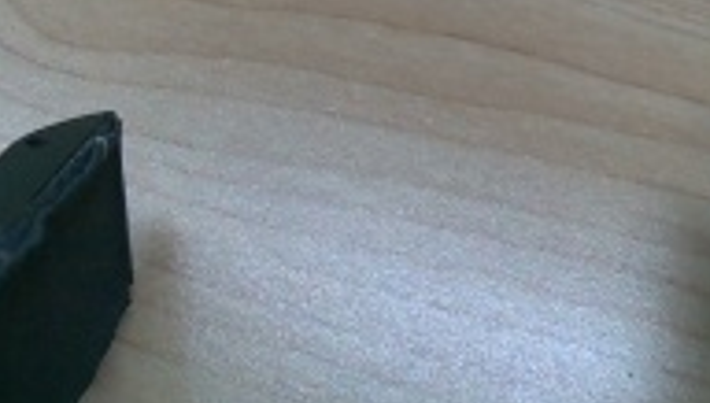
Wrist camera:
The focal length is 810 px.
Report the depth value at point <234, 375>. Use inches.
4.0

dist point <234, 375> to point <608, 123>? Use inches.
2.4

Judging from the image, how far is point <223, 27> from point <168, 123>? Use inches.
0.7

I'd like the distance from the camera to point <545, 271>. Use inches.
4.2

Point <608, 123> — depth? Use inches.
4.5

distance from point <541, 183> to point <545, 271>? Use inches.
0.5

Find the depth of point <223, 27>. Use inches.
4.8

